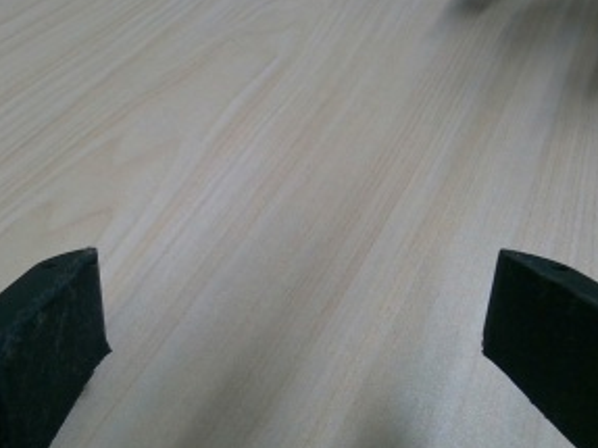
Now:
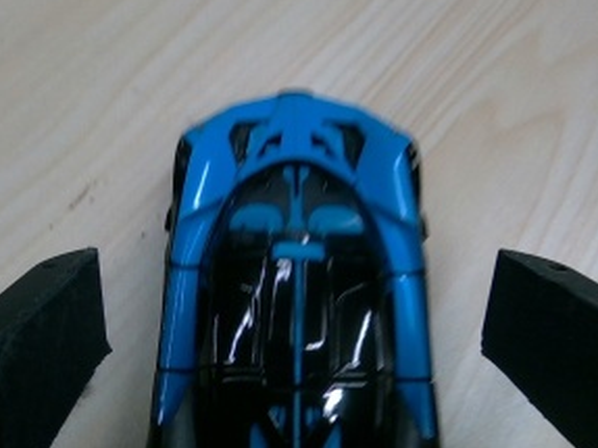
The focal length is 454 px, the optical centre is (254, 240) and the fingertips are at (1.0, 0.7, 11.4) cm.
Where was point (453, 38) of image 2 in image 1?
[41, 148]
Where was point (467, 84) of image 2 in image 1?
[36, 189]
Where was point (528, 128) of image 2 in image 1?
[77, 225]
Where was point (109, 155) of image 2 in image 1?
out of view
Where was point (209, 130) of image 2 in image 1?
out of view
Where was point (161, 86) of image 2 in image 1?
out of view
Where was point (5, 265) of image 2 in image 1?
out of view
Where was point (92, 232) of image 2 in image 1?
out of view
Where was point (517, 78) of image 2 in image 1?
[87, 178]
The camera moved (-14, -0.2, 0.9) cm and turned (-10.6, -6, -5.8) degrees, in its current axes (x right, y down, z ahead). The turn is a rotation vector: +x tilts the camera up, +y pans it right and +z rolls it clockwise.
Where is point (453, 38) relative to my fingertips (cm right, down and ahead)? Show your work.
Same point in image 1: (41, 148)
Lens distortion: small
With the camera's turn undone = (41, 148) rotated by (10.6, 6, 5.8) degrees = (100, 43)
Disparity in x = 100 − 453 = -353 px
Pixels from centre = 100 − 254 = -154 px
Depth = (focal length × move right − pixels from centre × move ahead) / disparity = (454 × (-14) − (-154) × 0.9) / (-353) = (-6356 − (-138.6)) / (-353) = -6217.4 / (-353) = 17.6 cm
Right of the camera = (x − centre x) × depth / focal length = (453 − 254) × 17.6 / 454 = 7.7 cm
Down from the camera = (y − centre y) × depth / focal length = (38 − 240) × 17.6 / 454 = -7.8 cm
From the fingertips = (right, down, depth) − fingertips = (7.7, -7.8, 17.6) − (1.0, 0.7, 11.4) = (6.7, -8.5, 6.2) cm
Is that point where the fingertips would close? no
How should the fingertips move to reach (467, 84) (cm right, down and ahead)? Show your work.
Same point in image 1: (36, 189)
Lens distortion: small
With the camera's turn undone = (36, 189) rotated by (10.6, 6, 5.8) degrees = (95, 86)
Disparity in x = 95 − 467 = -372 px
Pixels from centre = 95 − 254 = -159 px
Depth = (focal length × move right − pixels from centre × move ahead) / disparity = (454 × (-14) − (-159) × 0.9) / (-372) = (-6356 − (-143.1)) / (-372) = -6212.9 / (-372) = 16.7 cm
Right of the camera = (x − centre x) × depth / focal length = (467 − 254) × 16.7 / 454 = 7.8 cm
Down from the camera = (y − centre y) × depth / focal length = (84 − 240) × 16.7 / 454 = -5.7 cm
From the fingertips = (right, down, depth) − fingertips = (7.8, -5.7, 16.7) − (1.0, 0.7, 11.4) = (6.8, -6.4, 5.3) cm
Is that point where the fingertips would close? no
